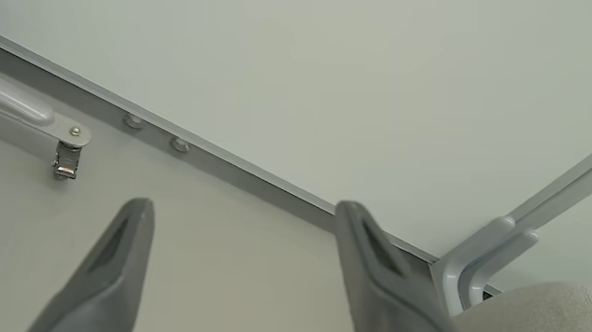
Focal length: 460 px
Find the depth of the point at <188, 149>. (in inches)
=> 36.1 inches.
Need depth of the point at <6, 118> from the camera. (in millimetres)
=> 661 millimetres.
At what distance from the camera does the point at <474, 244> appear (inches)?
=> 37.8 inches.
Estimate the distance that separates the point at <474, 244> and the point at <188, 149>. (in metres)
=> 0.613 metres.
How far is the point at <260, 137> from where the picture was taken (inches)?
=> 32.6 inches.
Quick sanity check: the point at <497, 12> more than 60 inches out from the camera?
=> No.
